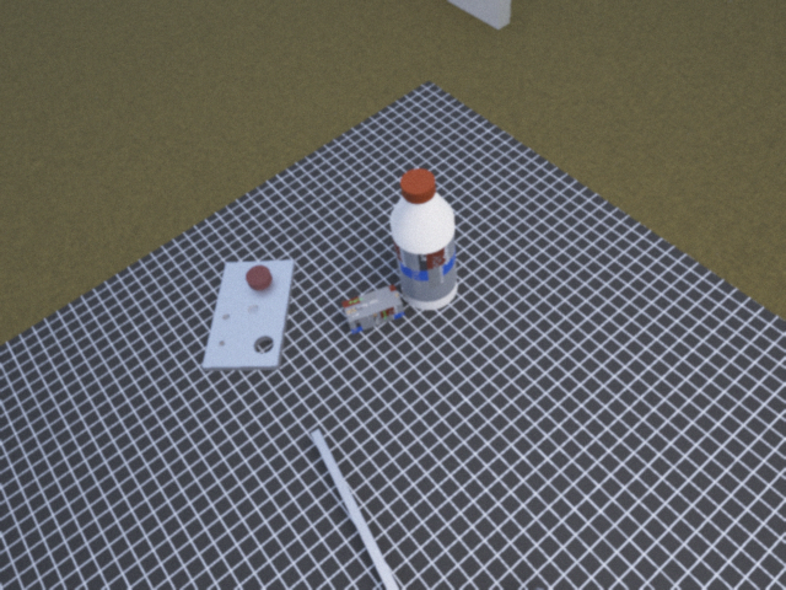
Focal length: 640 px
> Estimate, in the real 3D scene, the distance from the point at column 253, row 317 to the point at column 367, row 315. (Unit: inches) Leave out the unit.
4.9
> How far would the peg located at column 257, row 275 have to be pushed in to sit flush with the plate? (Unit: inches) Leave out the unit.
0.4
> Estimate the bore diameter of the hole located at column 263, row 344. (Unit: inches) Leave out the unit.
0.8
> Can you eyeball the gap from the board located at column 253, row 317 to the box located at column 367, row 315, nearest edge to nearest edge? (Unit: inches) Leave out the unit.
2.4
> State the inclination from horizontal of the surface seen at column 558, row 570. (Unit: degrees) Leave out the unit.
0
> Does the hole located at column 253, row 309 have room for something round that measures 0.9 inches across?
no
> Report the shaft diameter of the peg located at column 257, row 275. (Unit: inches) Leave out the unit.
1.1
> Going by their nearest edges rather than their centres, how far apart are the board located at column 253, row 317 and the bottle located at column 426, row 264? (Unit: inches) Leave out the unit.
4.7
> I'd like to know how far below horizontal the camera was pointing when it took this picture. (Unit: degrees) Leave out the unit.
55
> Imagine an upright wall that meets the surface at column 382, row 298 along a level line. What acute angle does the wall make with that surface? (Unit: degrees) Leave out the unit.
90
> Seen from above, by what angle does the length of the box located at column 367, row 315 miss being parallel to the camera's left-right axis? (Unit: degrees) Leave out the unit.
19
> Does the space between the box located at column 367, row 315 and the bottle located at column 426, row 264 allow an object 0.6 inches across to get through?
no
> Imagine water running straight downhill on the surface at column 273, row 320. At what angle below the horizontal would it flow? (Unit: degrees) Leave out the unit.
0
